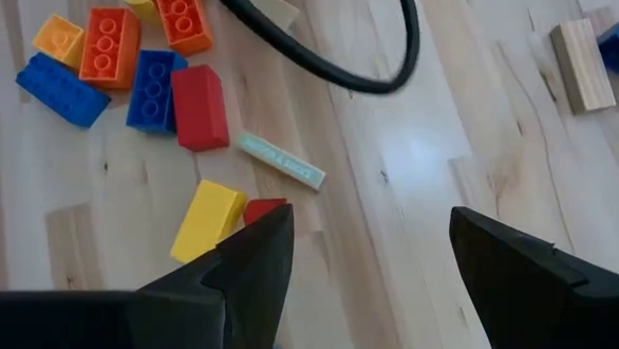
Splitting the image down the middle and listing items per half, on which half's list, right or left, does the tan block at pixel (x=581, y=63) not appear? Format: JSON
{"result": "left"}
If the two vertical halves of the frame changed places, would the tan block at pixel (x=581, y=63) be found to the right of the centre line? Format: JSON
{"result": "no"}
